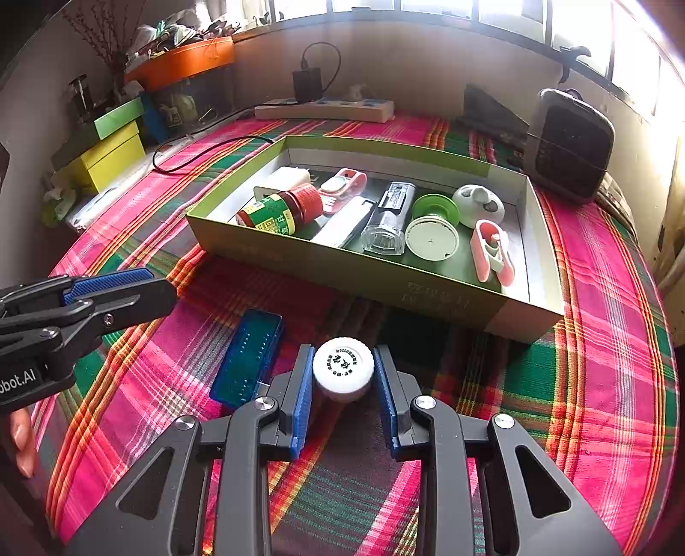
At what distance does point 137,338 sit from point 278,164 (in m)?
0.206

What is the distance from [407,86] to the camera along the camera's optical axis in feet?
1.238

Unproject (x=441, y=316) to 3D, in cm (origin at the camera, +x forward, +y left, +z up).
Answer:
(13.8, -5.5, -1.6)

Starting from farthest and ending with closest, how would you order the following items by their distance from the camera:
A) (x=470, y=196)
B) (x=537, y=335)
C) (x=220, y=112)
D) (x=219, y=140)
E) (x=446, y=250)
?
1. (x=220, y=112)
2. (x=219, y=140)
3. (x=470, y=196)
4. (x=446, y=250)
5. (x=537, y=335)

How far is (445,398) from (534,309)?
63mm

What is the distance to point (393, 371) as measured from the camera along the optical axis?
9.7 cm

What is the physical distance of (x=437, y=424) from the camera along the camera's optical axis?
0.067 metres

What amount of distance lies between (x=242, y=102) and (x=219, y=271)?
0.588 meters

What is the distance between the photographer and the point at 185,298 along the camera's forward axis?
0.159 m

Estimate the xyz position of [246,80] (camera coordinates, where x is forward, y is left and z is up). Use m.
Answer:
(0.460, 0.229, 0.500)

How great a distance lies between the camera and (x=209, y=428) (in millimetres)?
69

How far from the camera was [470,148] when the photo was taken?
0.303m

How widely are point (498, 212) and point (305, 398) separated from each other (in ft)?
0.603

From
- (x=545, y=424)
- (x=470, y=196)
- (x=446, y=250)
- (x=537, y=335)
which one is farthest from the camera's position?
(x=470, y=196)

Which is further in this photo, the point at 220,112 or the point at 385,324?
the point at 220,112

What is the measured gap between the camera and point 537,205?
0.494ft

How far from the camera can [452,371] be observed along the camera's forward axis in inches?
4.82

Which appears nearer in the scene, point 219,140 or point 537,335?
point 537,335

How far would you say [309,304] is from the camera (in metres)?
0.153

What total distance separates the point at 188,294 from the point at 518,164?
0.413 m

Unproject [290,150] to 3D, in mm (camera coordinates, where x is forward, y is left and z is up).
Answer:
(250, 54, 145)

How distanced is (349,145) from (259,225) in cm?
13.4

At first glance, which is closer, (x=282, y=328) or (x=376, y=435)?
(x=376, y=435)
